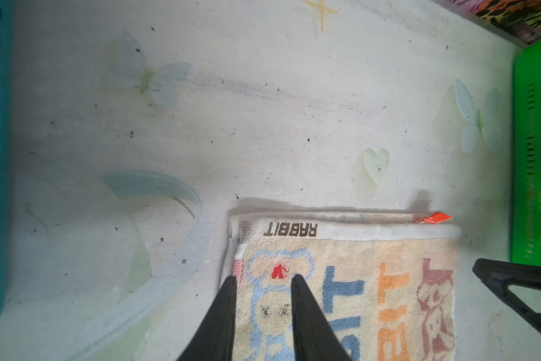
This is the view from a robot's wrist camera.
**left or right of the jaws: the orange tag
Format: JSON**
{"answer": "right"}

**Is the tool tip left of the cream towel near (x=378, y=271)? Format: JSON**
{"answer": true}

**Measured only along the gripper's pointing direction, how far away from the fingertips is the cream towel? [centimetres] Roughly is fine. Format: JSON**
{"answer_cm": 7}

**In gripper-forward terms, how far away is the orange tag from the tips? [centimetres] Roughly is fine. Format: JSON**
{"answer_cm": 11}

